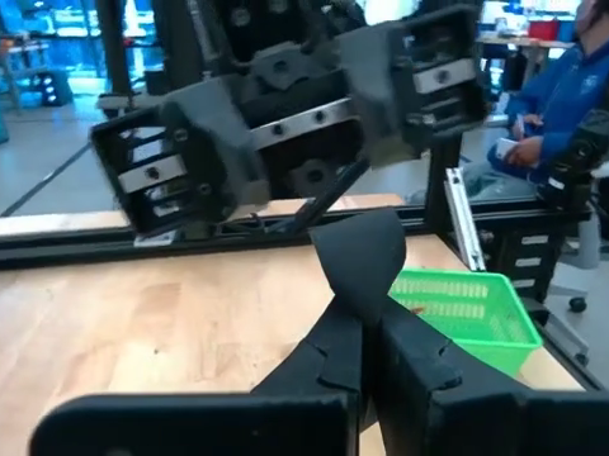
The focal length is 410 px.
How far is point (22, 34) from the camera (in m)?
4.42
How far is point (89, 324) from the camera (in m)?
0.44
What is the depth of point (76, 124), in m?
4.73
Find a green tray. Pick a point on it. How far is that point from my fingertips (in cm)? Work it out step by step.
Where the fingertips would meet: pixel (362, 303), depth ≈ 11.0 cm
Green tray: pixel (468, 304), depth ≈ 43.8 cm
Ahead = object depth - fingertip depth = 43.8 - 11.0 = 32.8 cm
Right of the fingertips ≈ 14.4 cm
Down from the fingertips ≈ 5.9 cm
Total distance = √(ahead² + right² + down²) = √(32.8² + 14.4² + 5.9²) = 36.3 cm
